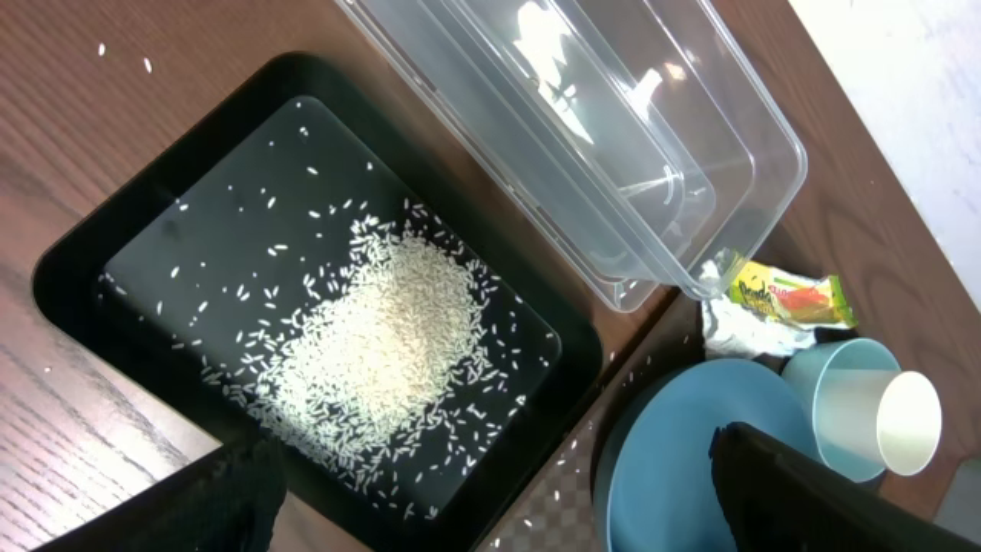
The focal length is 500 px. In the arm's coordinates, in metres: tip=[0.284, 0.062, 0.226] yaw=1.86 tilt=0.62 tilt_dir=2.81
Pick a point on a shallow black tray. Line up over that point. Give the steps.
Shallow black tray: at (97, 313)
Spot straight below the gripper: (349, 341)
Offset right in the picture ≈ -0.130 m
Offset up in the picture ≈ 0.018 m
Picture right, in the arm's axes = (cos(yaw), sin(yaw)) = (cos(1.86), sin(1.86)) = (-0.285, 0.958)
Picture up, in the arm's axes = (-sin(yaw), cos(yaw)) = (-0.958, -0.285)
Move = offset right × picture right + offset up × picture up = -0.130 × (-0.285, 0.958) + 0.018 × (-0.958, -0.285) = (0.020, -0.130) m
Target = tip + move = (0.284, 0.062) + (0.020, -0.130) = (0.304, -0.068) m
Distance to move = √(0.020² + (-0.130)²) = 0.132 m
Lined up before moving (within 0.02 m)? 0.132 ≥ 0.02, so no
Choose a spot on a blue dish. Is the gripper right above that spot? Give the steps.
Blue dish: at (655, 503)
Spot straight below the gripper: (349, 341)
Offset right in the picture ≈ 0.233 m
Offset up in the picture ≈ -0.134 m
Picture right, in the arm's axes = (cos(yaw), sin(yaw)) = (cos(1.86), sin(1.86)) = (-0.285, 0.958)
Picture up, in the arm's axes = (-sin(yaw), cos(yaw)) = (-0.958, -0.285)
Move = offset right × picture right + offset up × picture up = 0.233 × (-0.285, 0.958) + (-0.134) × (-0.958, -0.285) = (0.062, 0.261) m
Target = tip + move = (0.284, 0.062) + (0.062, 0.261) = (0.346, 0.323) m
Distance to move = √(0.062² + 0.261²) = 0.268 m
Lined up (within 0.02 m)? 0.268 ≥ 0.02, so no
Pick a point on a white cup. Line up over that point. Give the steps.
White cup: at (877, 411)
Spot straight below the gripper: (349, 341)
Offset right in the picture ≈ 0.362 m
Offset up in the picture ≈ -0.055 m
Picture right, in the arm's axes = (cos(yaw), sin(yaw)) = (cos(1.86), sin(1.86)) = (-0.285, 0.958)
Picture up, in the arm's axes = (-sin(yaw), cos(yaw)) = (-0.958, -0.285)
Move = offset right × picture right + offset up × picture up = 0.362 × (-0.285, 0.958) + (-0.055) × (-0.958, -0.285) = (-0.050, 0.362) m
Target = tip + move = (0.284, 0.062) + (-0.050, 0.362) = (0.234, 0.424) m
Distance to move = √((-0.050)² + 0.362²) = 0.365 m
Lined up before moving (within 0.02 m)? 0.365 ≥ 0.02, so no
